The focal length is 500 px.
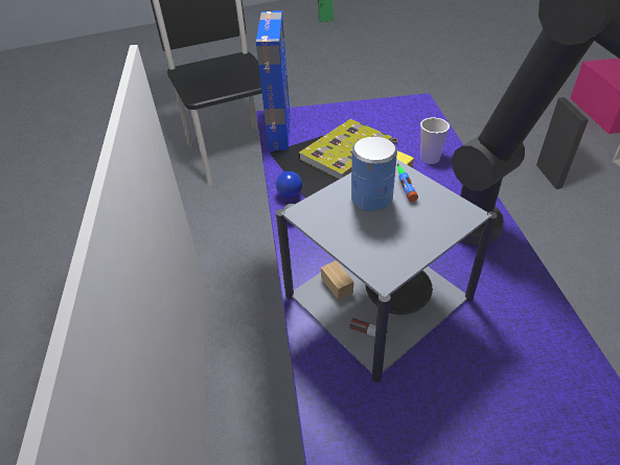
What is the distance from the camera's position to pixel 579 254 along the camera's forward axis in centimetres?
209.3

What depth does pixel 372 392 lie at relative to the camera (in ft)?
2.847

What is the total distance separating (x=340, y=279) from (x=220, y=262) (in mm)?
1237

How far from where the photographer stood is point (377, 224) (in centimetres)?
83.6

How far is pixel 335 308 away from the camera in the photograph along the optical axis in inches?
38.94

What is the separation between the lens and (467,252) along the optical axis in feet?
3.582

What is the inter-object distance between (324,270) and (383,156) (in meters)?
0.314

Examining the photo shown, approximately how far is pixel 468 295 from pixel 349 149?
54.6cm

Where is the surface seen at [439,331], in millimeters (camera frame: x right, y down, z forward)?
(248, 189, 948)

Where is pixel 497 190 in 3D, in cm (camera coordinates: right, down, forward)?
(39.7, -8.9, 103.7)

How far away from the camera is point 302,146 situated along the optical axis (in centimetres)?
140.5

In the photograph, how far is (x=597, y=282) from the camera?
1980 millimetres

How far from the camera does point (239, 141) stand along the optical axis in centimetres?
280.9

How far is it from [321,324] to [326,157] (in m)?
0.522

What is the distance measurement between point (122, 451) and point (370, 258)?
0.527 metres

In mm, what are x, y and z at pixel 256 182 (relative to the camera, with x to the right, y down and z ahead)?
(-269, -256, 2538)

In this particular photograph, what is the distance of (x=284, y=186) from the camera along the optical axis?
3.948 feet
